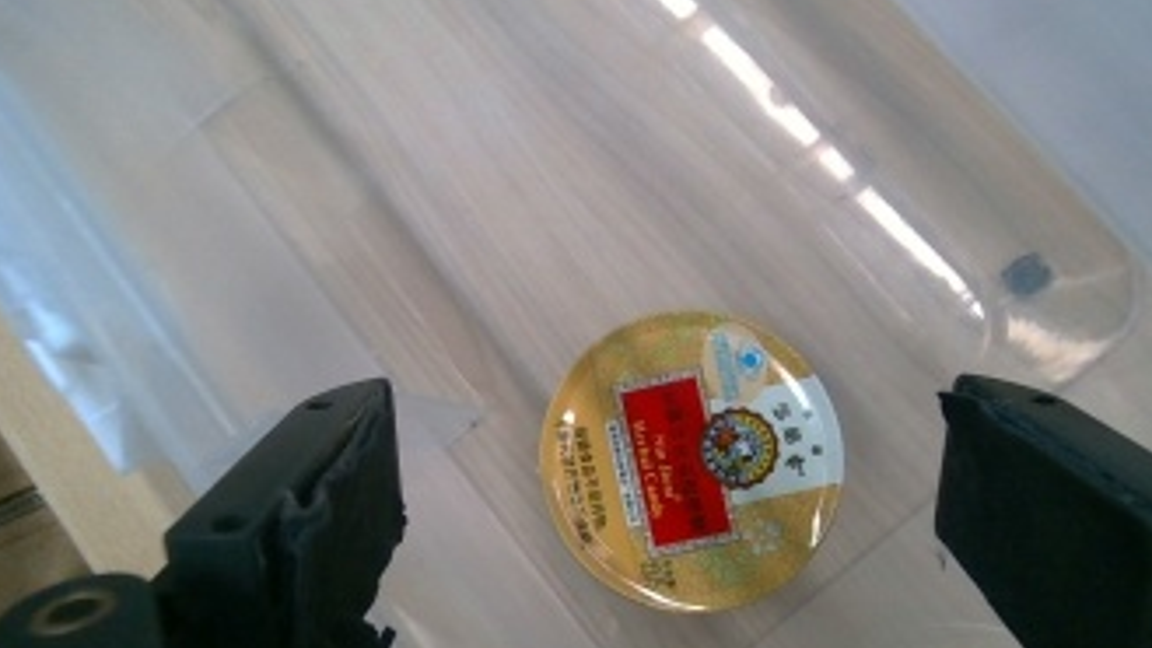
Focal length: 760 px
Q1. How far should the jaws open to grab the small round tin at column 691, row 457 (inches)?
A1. 2.7 in

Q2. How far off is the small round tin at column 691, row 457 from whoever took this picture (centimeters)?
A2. 17.4 cm

